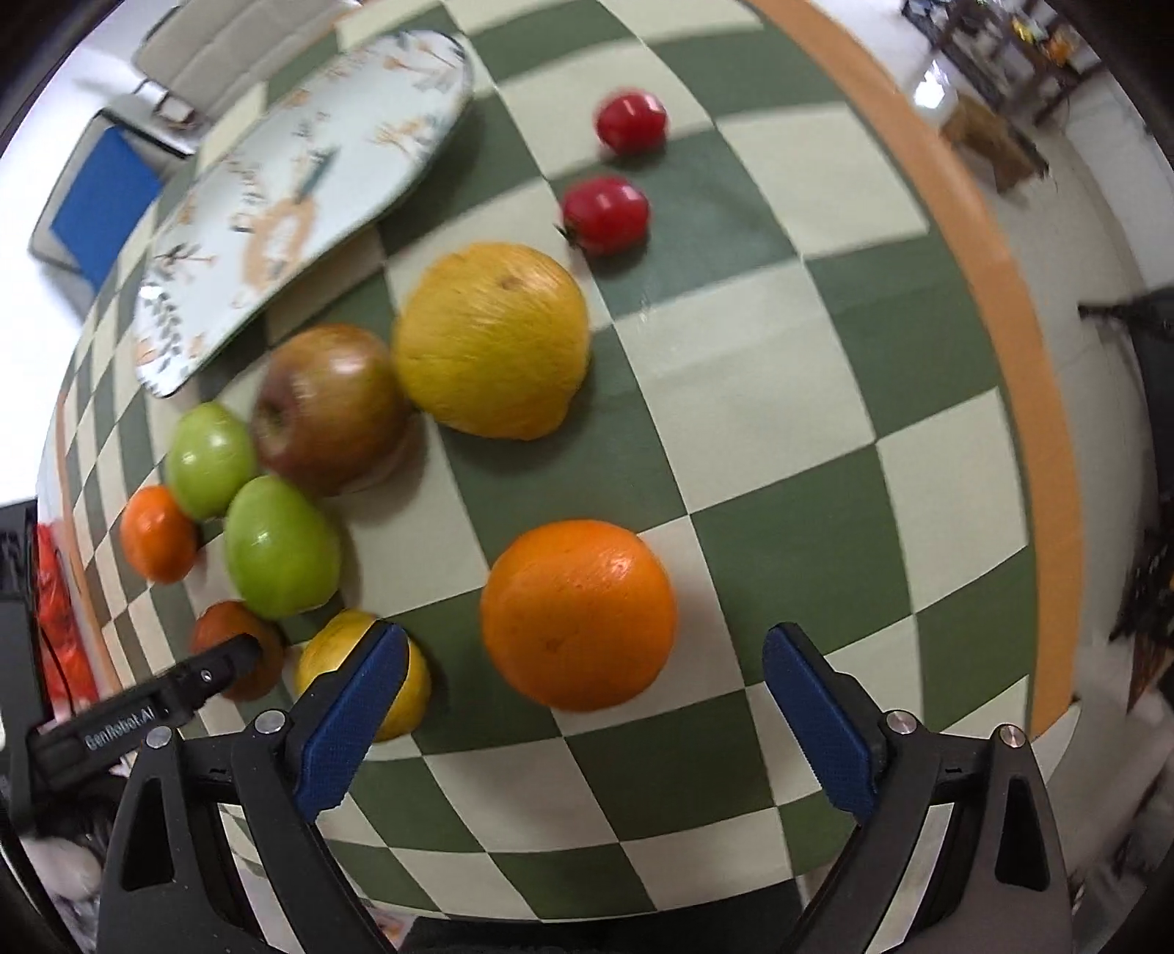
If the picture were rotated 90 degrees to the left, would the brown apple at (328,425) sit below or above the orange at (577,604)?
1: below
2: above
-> 1
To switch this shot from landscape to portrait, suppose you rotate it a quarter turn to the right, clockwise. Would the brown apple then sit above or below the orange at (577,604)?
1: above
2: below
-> 1
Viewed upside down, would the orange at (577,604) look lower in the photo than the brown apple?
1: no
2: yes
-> 1
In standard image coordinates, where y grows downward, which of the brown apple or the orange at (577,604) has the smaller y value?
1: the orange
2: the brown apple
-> 2
